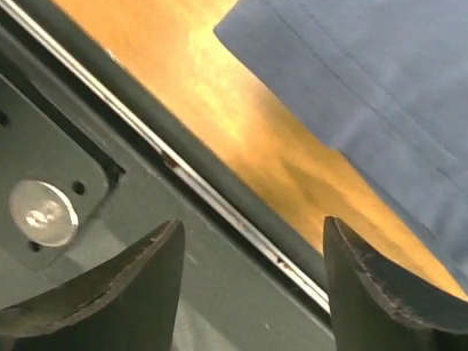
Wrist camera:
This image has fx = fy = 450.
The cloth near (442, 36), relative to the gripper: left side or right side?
right
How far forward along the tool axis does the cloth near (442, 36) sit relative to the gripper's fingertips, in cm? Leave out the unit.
4.0
